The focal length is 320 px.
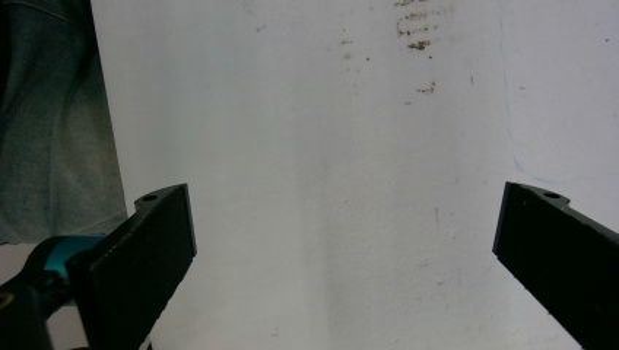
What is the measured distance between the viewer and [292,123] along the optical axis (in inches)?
9.45

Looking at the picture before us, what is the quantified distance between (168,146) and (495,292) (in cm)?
28.0

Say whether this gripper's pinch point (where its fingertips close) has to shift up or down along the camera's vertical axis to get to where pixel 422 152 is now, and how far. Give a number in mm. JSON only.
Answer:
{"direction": "up", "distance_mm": 23}

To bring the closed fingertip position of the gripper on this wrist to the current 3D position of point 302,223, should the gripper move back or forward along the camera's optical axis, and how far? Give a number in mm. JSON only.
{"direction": "forward", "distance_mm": 133}

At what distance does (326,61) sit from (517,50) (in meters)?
0.144

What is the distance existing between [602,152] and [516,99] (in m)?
0.079

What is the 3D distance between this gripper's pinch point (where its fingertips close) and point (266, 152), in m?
0.138

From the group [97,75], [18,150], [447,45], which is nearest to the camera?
[447,45]

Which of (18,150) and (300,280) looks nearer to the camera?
(300,280)

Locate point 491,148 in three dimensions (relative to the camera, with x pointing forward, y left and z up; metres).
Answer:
(0.241, -0.139, 0.020)

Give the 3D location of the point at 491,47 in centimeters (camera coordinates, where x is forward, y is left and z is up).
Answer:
(23.6, -13.6, 9.5)

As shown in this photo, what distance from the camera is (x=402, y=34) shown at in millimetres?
235

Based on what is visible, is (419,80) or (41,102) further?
(41,102)

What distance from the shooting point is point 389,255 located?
9.74 inches

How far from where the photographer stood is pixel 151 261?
7.6cm

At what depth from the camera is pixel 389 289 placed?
0.818ft

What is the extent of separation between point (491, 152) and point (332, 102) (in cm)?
12.8

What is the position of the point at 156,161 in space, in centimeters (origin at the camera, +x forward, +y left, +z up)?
(24.2, 11.6, 1.0)

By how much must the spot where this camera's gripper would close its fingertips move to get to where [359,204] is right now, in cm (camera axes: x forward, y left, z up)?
(13.2, -3.0, -1.7)

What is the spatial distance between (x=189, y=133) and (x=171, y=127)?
14mm

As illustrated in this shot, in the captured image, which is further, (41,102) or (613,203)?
(41,102)

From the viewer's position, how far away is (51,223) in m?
0.321

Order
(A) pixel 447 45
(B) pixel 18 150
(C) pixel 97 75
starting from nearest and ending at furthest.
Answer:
(A) pixel 447 45 → (B) pixel 18 150 → (C) pixel 97 75

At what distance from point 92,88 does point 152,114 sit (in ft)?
0.442

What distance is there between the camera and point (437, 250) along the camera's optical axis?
0.811ft

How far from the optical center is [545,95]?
239 millimetres

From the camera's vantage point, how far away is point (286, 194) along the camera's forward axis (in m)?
0.244
